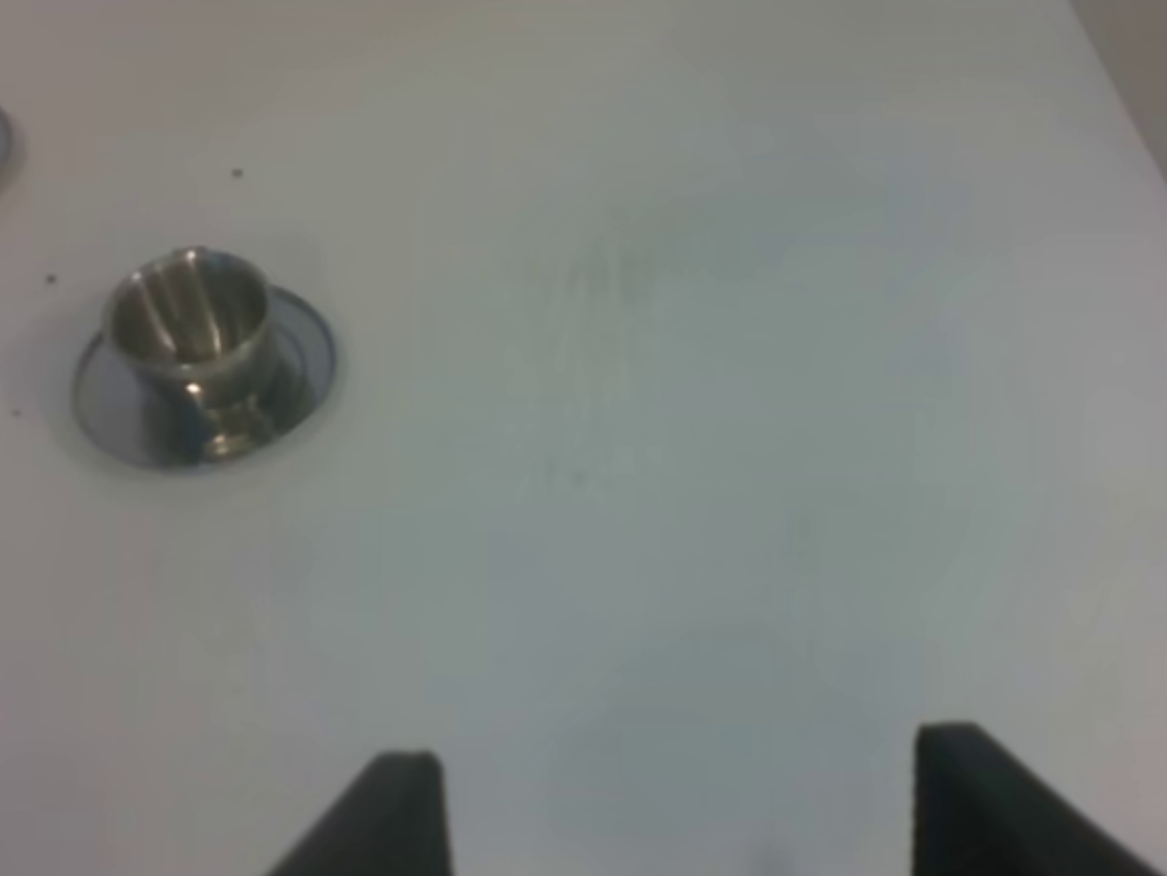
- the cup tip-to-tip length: 7.2 cm
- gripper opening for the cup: 4.7 cm
